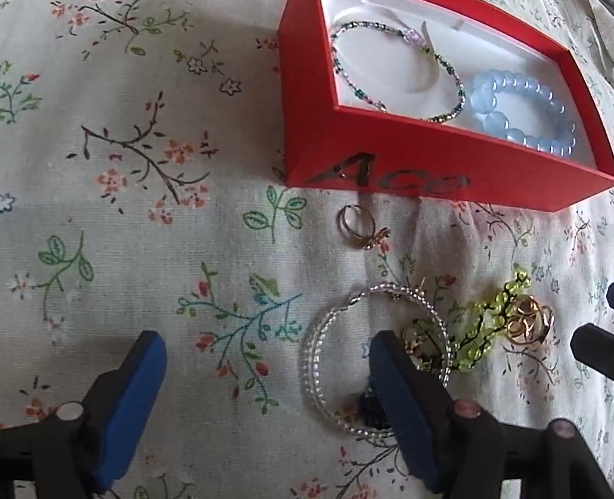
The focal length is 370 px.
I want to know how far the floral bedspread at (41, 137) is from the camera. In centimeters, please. 11.2 cm.
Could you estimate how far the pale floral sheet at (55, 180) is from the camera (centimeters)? Estimated at 10.9 cm.
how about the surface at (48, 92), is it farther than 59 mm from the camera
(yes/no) yes
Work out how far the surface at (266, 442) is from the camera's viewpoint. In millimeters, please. I'd say 120 mm.
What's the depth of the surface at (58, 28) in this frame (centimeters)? Somewhere near 12.5 cm.
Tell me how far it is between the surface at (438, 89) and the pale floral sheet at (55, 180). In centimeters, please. About 15.9 cm.
